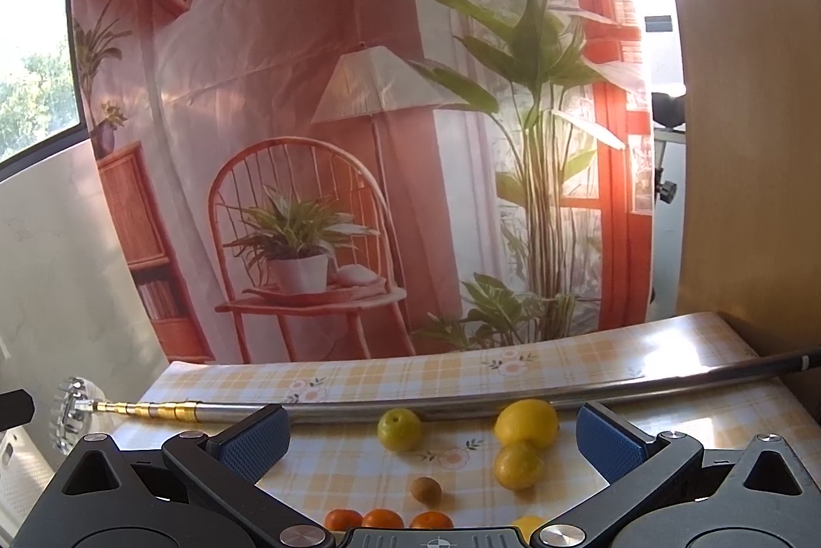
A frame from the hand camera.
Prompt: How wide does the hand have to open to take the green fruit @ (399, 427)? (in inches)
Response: 1.8 in

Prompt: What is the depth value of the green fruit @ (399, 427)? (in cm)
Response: 44.1 cm

